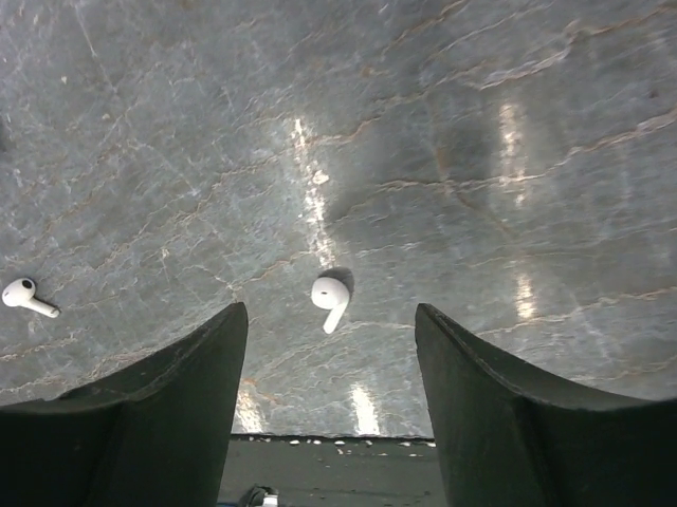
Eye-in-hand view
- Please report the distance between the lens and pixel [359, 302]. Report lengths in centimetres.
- Roughly 20.6 centimetres from the viewpoint.
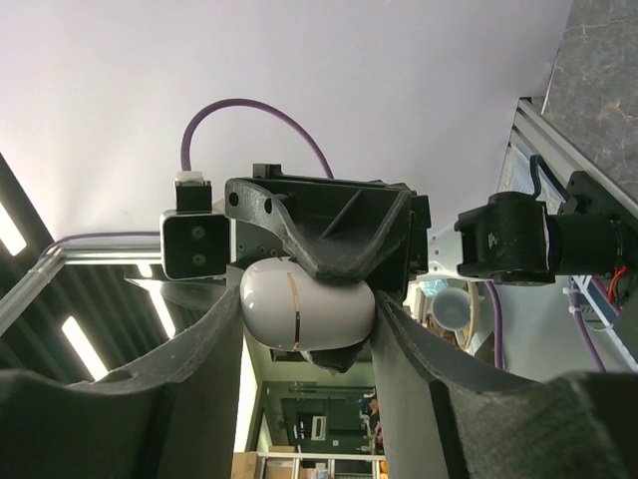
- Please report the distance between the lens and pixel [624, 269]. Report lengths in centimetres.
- Roughly 36.1 centimetres from the viewpoint.
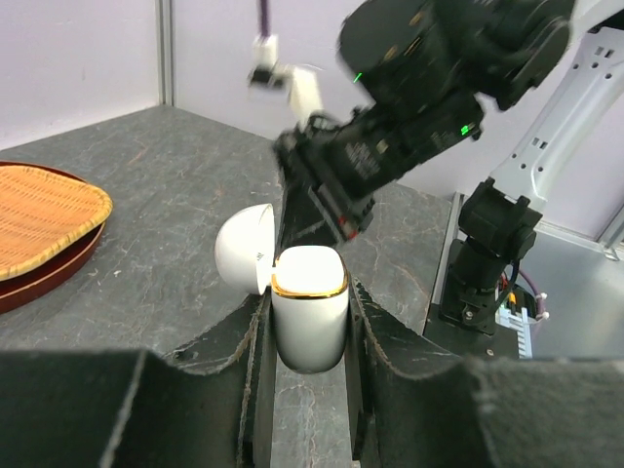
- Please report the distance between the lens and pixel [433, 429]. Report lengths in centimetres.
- Roughly 4.6 centimetres from the viewpoint.
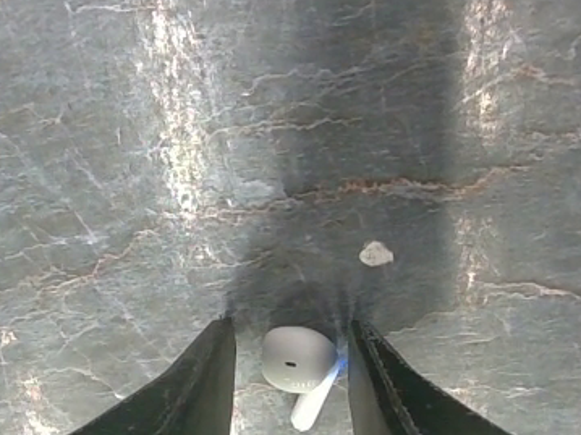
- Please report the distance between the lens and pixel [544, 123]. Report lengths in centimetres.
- Roughly 12.5 centimetres from the viewpoint.
